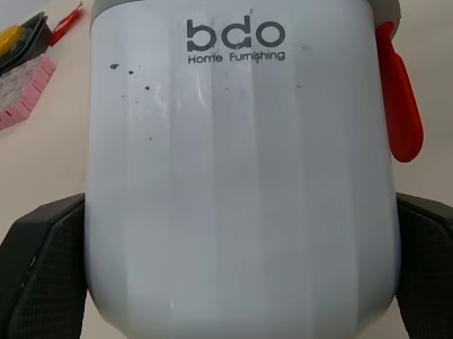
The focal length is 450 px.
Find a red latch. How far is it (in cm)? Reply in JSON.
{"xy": [398, 98], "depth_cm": 10.0}
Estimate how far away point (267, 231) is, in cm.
7.6
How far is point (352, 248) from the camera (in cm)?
7.5
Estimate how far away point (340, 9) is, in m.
0.087
